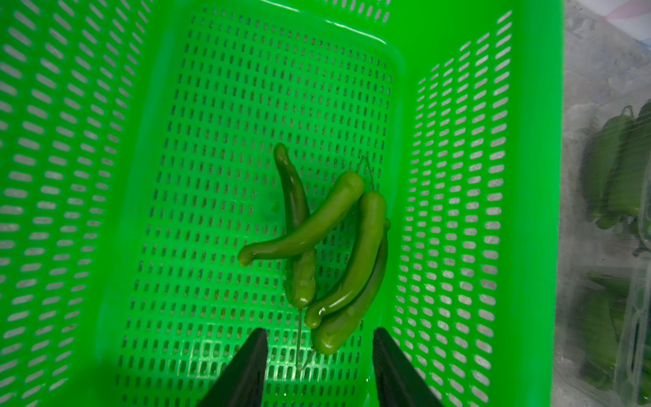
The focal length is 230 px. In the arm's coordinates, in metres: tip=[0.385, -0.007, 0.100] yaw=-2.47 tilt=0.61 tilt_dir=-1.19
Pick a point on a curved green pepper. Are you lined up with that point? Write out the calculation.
Curved green pepper: at (344, 291)
Going straight down, the gripper lands at: (304, 299)
Error right in the picture ~ 0.027 m
Error up in the picture ~ 0.004 m
Picture right, in the arm's axes = (cos(yaw), sin(yaw)) = (cos(-2.47), sin(-2.47)) = (-0.783, -0.622)
Picture up, in the arm's axes = (-sin(yaw), cos(yaw)) = (0.622, -0.783)
Move = error right * picture right + error up * picture up = 0.027 * (-0.783, -0.622) + 0.004 * (0.622, -0.783) = (-0.019, -0.020) m
Goal = tip + move = (0.385, -0.007) + (-0.019, -0.020) = (0.366, -0.027) m
Length of the move = sqrt((-0.019)**2 + (-0.020)**2) = 0.028 m
Lined up (within 0.02 m)? 0.028 >= 0.02, so no
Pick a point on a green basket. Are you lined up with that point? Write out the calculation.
Green basket: at (152, 96)
Going straight down, the gripper lands at: (304, 299)
Error right in the picture ~ -0.104 m
Error up in the picture ~ 0.129 m
Picture right, in the arm's axes = (cos(yaw), sin(yaw)) = (cos(-2.47), sin(-2.47)) = (-0.783, -0.622)
Picture up, in the arm's axes = (-sin(yaw), cos(yaw)) = (0.622, -0.783)
Move = error right * picture right + error up * picture up = -0.104 * (-0.783, -0.622) + 0.129 * (0.622, -0.783) = (0.162, -0.036) m
Goal = tip + move = (0.385, -0.007) + (0.162, -0.036) = (0.547, -0.043) m
Length of the move = sqrt(0.162**2 + (-0.036)**2) = 0.166 m
Lined up (within 0.02 m)? 0.166 >= 0.02, so no
